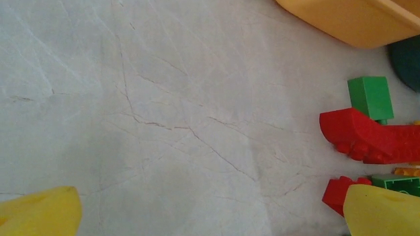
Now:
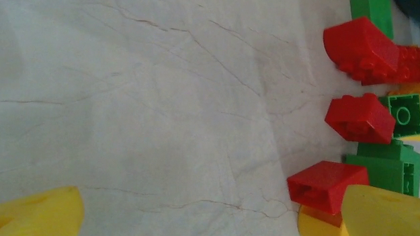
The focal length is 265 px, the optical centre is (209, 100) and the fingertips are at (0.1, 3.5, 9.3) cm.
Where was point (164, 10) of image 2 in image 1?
[170, 112]
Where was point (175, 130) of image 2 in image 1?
[174, 214]
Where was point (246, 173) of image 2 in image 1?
out of view
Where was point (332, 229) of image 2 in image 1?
out of view
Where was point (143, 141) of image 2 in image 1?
[145, 225]
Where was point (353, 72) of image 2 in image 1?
[349, 154]
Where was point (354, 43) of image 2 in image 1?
[345, 131]
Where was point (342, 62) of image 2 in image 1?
[339, 144]
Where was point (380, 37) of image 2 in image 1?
[369, 125]
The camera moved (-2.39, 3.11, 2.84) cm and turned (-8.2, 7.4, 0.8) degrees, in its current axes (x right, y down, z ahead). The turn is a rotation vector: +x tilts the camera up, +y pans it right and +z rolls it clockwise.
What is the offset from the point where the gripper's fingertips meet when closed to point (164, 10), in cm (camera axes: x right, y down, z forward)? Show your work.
Match in image 1: (170, 112)
Lens distortion: small
With the camera's turn undone = (170, 112) rotated by (8.2, -7.4, -0.8) degrees = (134, 75)
Disparity in y = 75 − 10 = 65 px
Pixels from centre = 75 − 100 = -25 px
Depth = (focal length × move down − pixels from centre × move ahead) / disparity = (265 × 3.11 − (-25) × 2.84) / 65 = (824.15 − (-71)) / 65 = 895.15 / 65 = 13.8 cm
Right of the camera = (x − centre x) × depth / focal length = (164 − 209) × 13.8 / 265 = -2.3 cm
Down from the camera = (y − centre y) × depth / focal length = (10 − 100) × 13.8 / 265 = -4.7 cm
From the fingertips = (right, down, depth) − fingertips = (-2.3, -4.7, 13.8) − (0.1, 3.5, 9.3) = (-2.4, -8.2, 4.5) cm
Between the fingers? no
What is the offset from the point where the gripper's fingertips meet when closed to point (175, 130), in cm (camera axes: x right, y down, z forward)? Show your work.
Match in image 1: (174, 214)
Lens distortion: small
With the camera's turn undone = (174, 214) rotated by (8.2, -7.4, -0.8) degrees = (142, 174)
Disparity in y = 174 − 130 = 44 px
Pixels from centre = 174 − 100 = 74 px
Depth = (focal length × move down − pixels from centre × move ahead) / disparity = (265 × 3.11 − 74 × 2.84) / 44 = (824.15 − 210.16) / 44 = 613.99 / 44 = 14.0 cm
Right of the camera = (x − centre x) × depth / focal length = (175 − 209) × 14.0 / 265 = -1.8 cm
Down from the camera = (y − centre y) × depth / focal length = (130 − 100) × 14.0 / 265 = 1.6 cm
From the fingertips = (right, down, depth) − fingertips = (-1.8, 1.6, 14.0) − (0.1, 3.5, 9.3) = (-1.9, -1.9, 4.7) cm
Between the fingers? no
